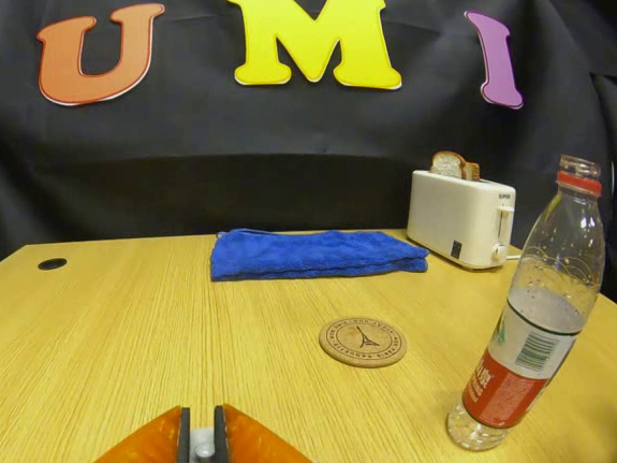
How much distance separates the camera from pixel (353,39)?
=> ~59.7 cm
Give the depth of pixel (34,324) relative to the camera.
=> ~26.5 cm
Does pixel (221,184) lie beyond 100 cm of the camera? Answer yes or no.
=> No
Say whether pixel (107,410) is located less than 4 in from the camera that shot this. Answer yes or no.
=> No
